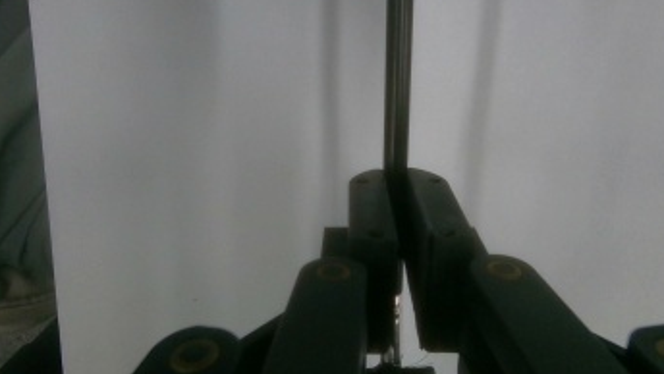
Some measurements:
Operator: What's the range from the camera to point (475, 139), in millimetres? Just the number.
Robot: 160
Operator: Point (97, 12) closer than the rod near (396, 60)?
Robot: no
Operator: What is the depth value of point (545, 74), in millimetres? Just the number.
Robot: 151
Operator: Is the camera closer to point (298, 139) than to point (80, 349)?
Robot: yes
